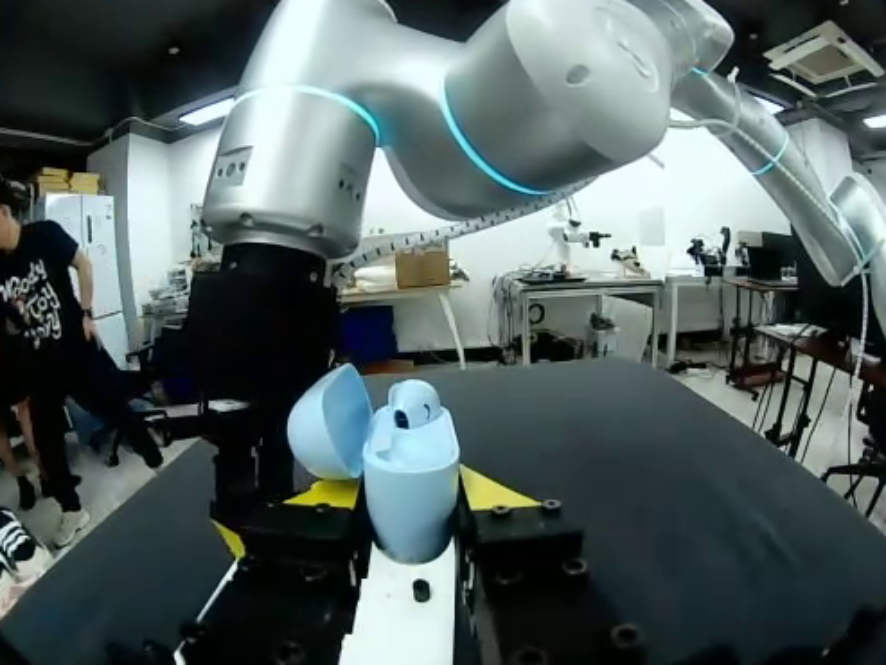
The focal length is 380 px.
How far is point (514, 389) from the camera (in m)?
0.556
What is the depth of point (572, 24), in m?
0.117
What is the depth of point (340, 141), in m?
0.177
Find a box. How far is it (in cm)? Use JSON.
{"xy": [421, 268], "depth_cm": 241.4}
